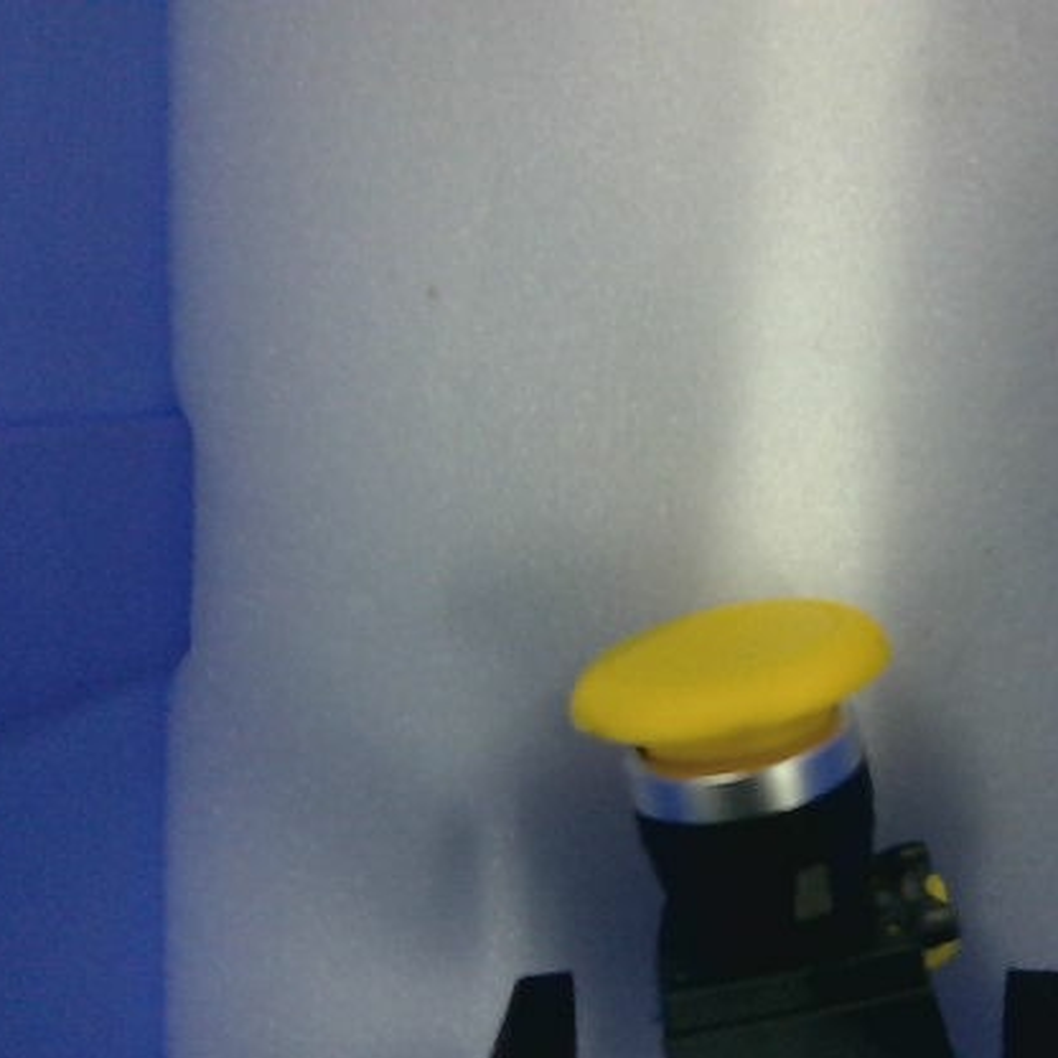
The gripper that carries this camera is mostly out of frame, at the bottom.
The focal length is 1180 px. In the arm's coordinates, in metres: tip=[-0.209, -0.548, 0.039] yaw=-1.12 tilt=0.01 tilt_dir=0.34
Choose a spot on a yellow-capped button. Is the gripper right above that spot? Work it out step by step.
Yellow-capped button: at (728, 687)
Going straight down, the gripper lands at: (789, 1036)
Gap right in the image ~ -0.008 m
Gap up in the image ~ 0.050 m
Image right, in the arm's axes = (cos(yaw), sin(yaw)) = (cos(-1.12), sin(-1.12)) = (0.436, -0.900)
Image up, in the arm's axes = (-sin(yaw), cos(yaw)) = (0.900, 0.436)
Move = gap right * image right + gap up * image up = -0.008 * (0.436, -0.900) + 0.050 * (0.900, 0.436) = (0.042, 0.029) m
New position = tip + move = (-0.209, -0.548) + (0.042, 0.029) = (-0.167, -0.519) m
Distance to move = sqrt(0.042**2 + 0.029**2) = 0.051 m
Lined up (within 0.02 m)? 0.051 >= 0.02, so no
